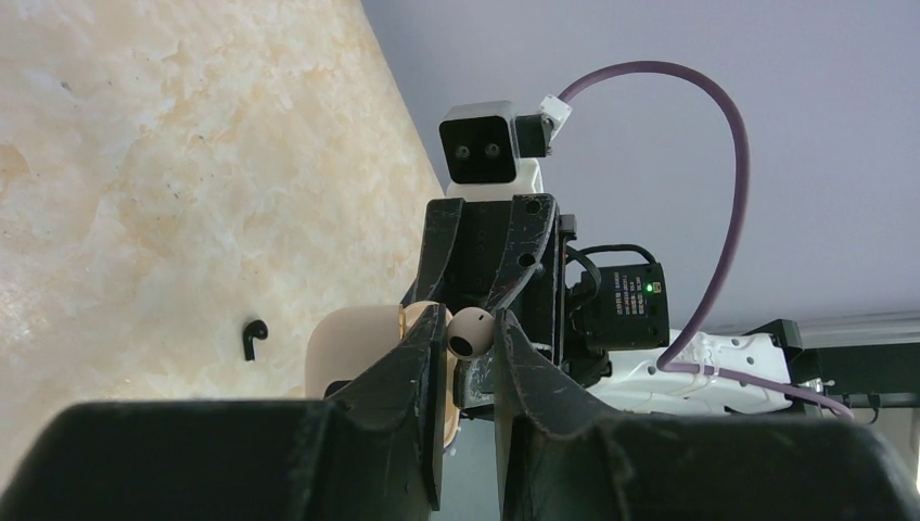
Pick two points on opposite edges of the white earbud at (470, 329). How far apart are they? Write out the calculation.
Physical size ≈ 1.6 cm
Edge pixels: (470, 307), (470, 358)
Size in pixels = 358 - 307 = 51 px
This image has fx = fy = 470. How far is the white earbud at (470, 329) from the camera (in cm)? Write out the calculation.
Distance from the camera = focal length * physical size / size in pixels = 470 * 1.6 / 51 = 14.7 cm
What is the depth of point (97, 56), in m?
0.29
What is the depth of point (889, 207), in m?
0.59
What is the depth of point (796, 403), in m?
0.40
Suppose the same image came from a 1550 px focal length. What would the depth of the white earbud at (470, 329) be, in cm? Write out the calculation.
Distance from the camera = focal length * physical size / size in pixels = 1550 * 1.6 / 51 = 48.6 cm
